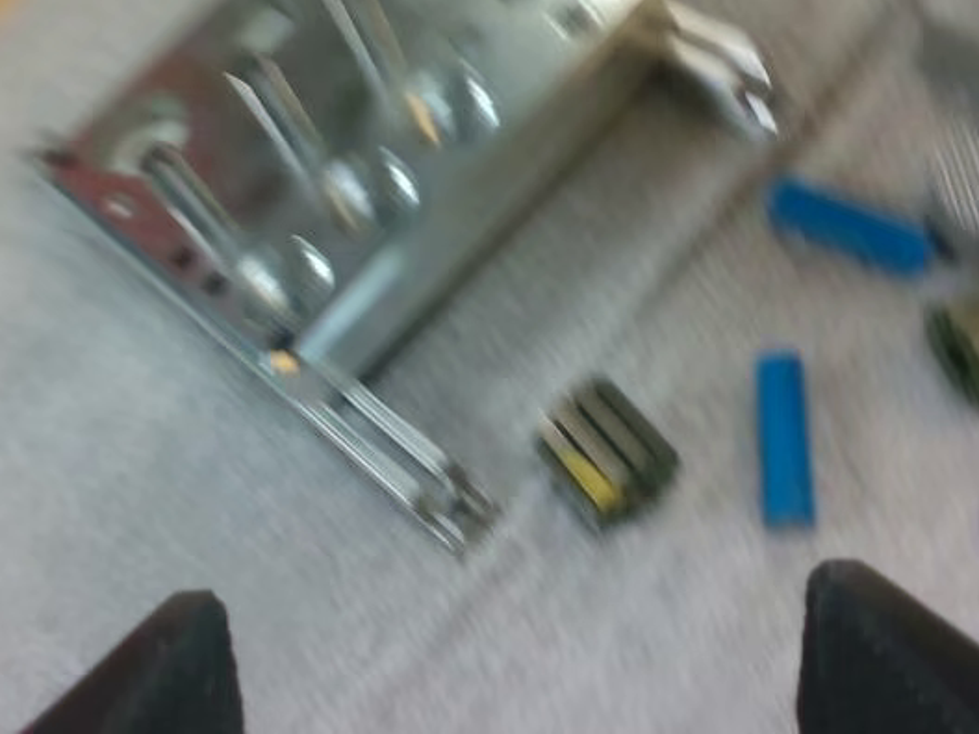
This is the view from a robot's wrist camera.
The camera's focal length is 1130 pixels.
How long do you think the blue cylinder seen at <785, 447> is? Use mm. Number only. 66
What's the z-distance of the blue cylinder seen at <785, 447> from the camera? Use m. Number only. 0.400
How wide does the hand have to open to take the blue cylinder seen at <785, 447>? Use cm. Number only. 1.6
